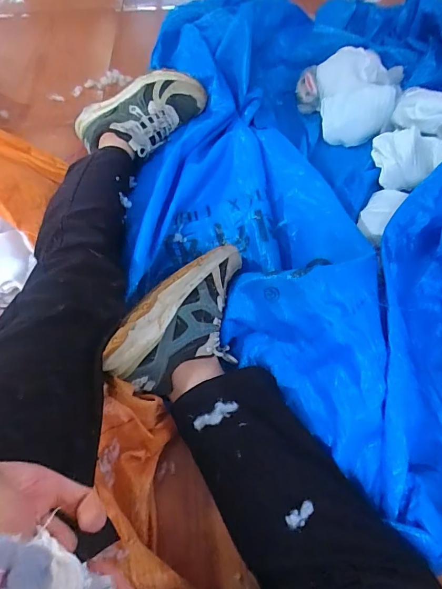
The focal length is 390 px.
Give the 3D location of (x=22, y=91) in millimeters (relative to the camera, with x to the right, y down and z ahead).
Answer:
(-594, -607, 1176)

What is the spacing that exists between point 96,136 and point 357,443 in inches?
28.26

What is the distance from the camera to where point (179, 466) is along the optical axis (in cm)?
51.5

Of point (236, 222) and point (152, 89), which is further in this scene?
point (152, 89)

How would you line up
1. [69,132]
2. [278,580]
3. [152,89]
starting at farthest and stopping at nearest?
[69,132] > [152,89] > [278,580]

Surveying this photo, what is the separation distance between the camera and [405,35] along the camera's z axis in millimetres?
825

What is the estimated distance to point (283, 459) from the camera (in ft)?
1.450

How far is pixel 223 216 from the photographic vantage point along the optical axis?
698 mm

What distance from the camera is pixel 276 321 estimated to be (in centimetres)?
55.6

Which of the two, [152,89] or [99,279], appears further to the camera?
[152,89]

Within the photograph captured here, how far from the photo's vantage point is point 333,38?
0.833 meters

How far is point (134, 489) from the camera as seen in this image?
466 millimetres

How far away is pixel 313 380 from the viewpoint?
54.8cm

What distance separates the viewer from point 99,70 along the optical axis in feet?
4.085

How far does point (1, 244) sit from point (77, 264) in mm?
227

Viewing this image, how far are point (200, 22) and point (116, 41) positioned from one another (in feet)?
1.524

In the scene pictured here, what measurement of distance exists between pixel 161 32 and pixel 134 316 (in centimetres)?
72.8

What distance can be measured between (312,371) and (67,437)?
0.324 meters

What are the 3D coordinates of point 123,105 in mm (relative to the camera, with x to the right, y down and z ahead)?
(-195, -378, 787)

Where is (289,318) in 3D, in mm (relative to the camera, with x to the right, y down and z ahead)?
(93, 33, 534)

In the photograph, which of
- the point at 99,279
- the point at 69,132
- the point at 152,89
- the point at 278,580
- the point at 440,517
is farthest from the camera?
the point at 69,132

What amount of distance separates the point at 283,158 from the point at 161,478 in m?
0.546

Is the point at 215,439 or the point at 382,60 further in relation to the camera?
the point at 382,60
